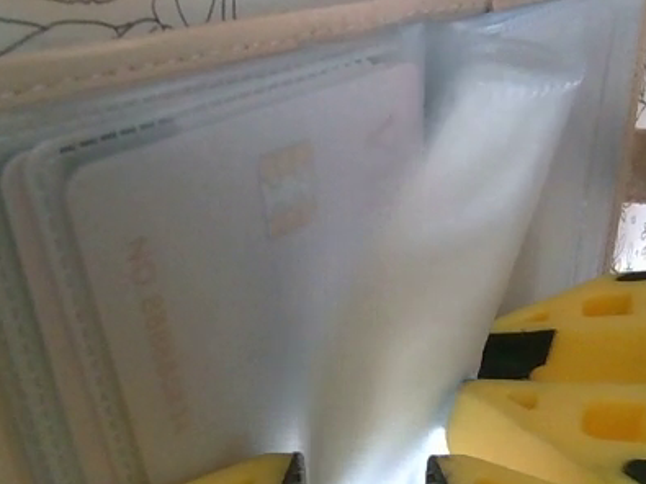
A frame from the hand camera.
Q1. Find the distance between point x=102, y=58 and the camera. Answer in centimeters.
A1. 7.3 centimeters

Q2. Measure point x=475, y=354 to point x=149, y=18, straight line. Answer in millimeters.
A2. 93 millimeters

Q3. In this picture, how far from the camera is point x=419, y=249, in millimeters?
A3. 118 millimeters

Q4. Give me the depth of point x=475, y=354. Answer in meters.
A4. 0.134 meters

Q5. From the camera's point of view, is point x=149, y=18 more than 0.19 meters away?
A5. no

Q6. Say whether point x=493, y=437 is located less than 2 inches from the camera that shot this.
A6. no

